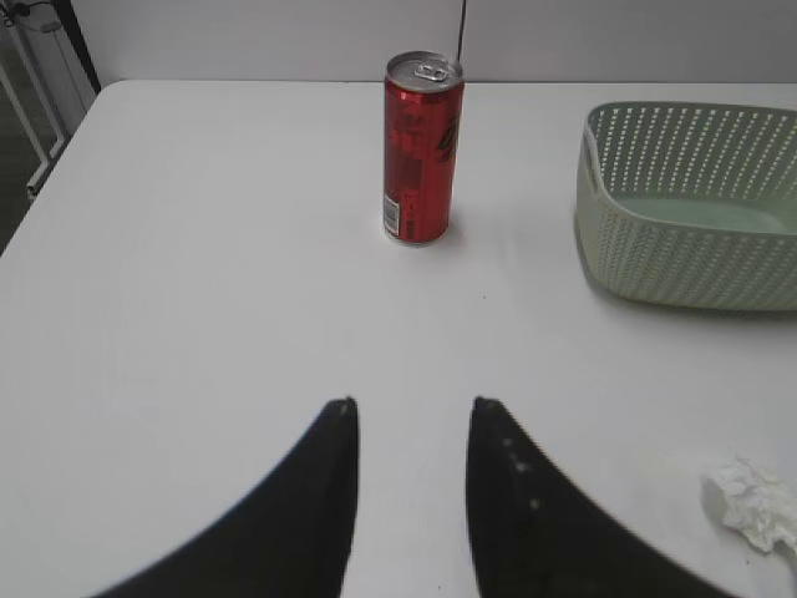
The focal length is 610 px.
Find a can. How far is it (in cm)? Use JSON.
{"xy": [425, 84], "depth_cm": 41.8}
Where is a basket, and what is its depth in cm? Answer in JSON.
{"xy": [665, 206], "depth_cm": 55.5}
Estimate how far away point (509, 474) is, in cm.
8.8
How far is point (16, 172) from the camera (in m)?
1.805
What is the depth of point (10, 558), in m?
0.343
